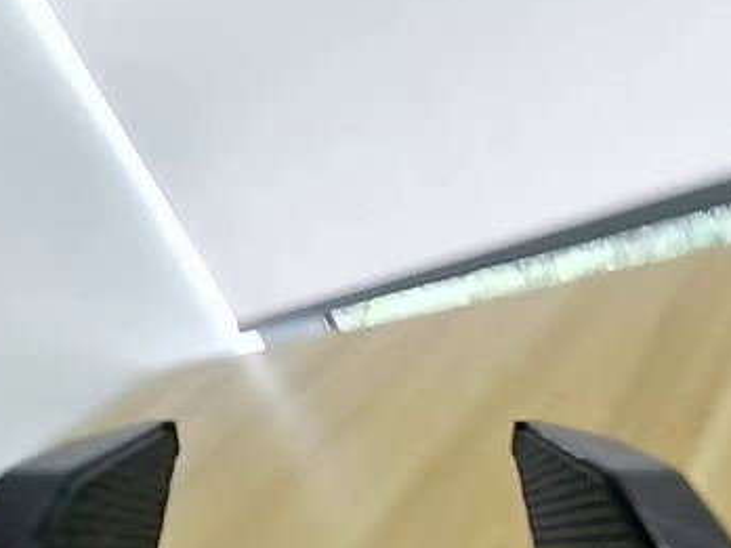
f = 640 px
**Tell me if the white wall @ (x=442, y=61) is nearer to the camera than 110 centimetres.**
yes

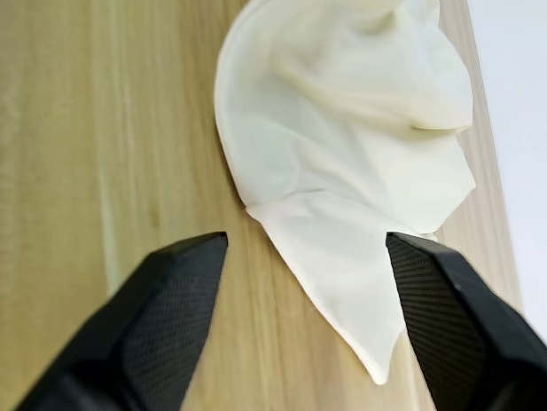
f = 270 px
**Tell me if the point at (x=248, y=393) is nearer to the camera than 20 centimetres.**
yes

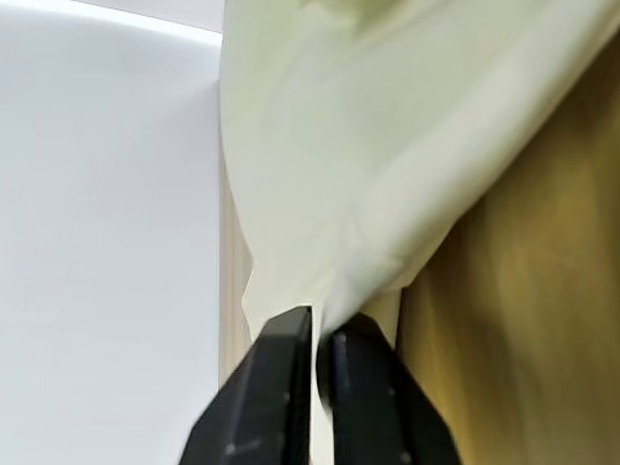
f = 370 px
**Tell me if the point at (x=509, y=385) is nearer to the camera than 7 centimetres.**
no

